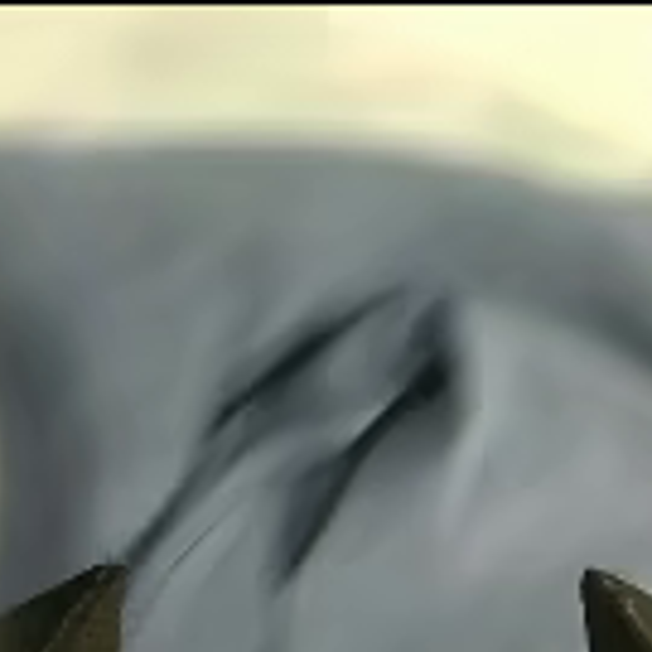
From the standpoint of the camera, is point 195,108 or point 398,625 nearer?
point 195,108

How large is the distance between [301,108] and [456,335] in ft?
0.23

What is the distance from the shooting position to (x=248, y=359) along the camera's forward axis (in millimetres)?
240

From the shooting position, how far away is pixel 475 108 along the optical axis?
24.9cm

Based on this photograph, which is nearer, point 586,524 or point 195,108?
point 195,108

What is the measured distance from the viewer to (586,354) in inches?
11.70

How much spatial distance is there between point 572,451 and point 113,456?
0.13 meters

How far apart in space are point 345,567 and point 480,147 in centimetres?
10.4

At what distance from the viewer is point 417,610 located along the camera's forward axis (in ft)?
0.98

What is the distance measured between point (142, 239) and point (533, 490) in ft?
0.45

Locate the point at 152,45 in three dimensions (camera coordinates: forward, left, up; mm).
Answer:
(206, 30, 48)

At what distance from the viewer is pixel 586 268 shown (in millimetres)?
286

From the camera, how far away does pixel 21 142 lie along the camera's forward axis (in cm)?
19.9

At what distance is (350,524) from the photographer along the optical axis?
0.27 m

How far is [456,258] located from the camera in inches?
10.28

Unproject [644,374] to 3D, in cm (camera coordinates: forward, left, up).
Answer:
(31.4, -8.7, -1.3)

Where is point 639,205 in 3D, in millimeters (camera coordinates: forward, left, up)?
(288, -78, 30)

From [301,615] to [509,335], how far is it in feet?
0.28

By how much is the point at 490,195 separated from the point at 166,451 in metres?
0.09

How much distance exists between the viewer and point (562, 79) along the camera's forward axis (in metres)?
0.26
